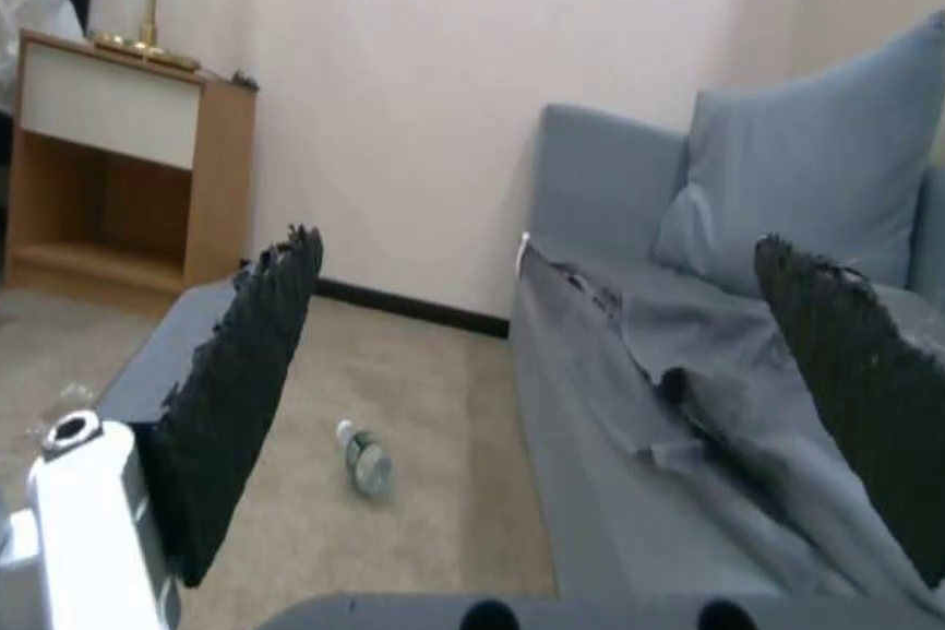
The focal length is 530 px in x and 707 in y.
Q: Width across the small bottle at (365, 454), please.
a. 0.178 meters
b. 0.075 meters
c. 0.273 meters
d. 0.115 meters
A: b
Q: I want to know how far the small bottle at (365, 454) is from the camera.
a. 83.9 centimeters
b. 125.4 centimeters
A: a
